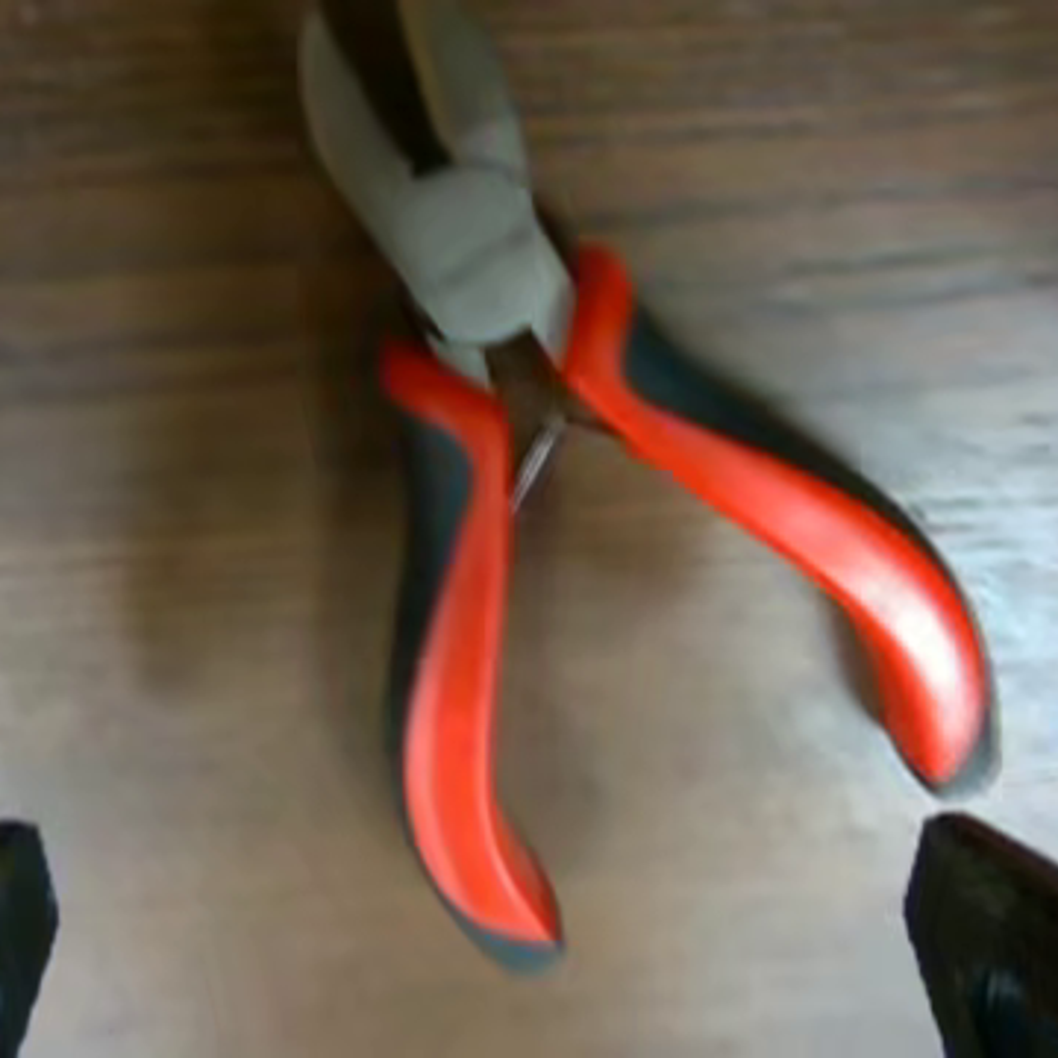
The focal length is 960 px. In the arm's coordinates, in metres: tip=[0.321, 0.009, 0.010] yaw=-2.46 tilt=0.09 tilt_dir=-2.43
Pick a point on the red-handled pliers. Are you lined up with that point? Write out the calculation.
Red-handled pliers: at (415, 133)
Where the gripper would land: (469, 790)
Offset right in the picture ≈ -0.003 m
Offset up in the picture ≈ 0.067 m
Picture right, in the arm's axes = (cos(yaw), sin(yaw)) = (cos(-2.46), sin(-2.46)) = (-0.777, -0.630)
Picture up, in the arm's axes = (-sin(yaw), cos(yaw)) = (0.630, -0.777)
Move = offset right · picture right + offset up · picture up = -0.003 · (-0.777, -0.630) + 0.067 · (0.630, -0.777) = (0.045, -0.050) m
Target = tip + move = (0.321, 0.009) + (0.045, -0.050) = (0.366, -0.041) m
Length of the move = √(0.045² + (-0.050)²) = 0.067 m
Lined up (within 0.02 m)? 0.067 ≥ 0.02, so no
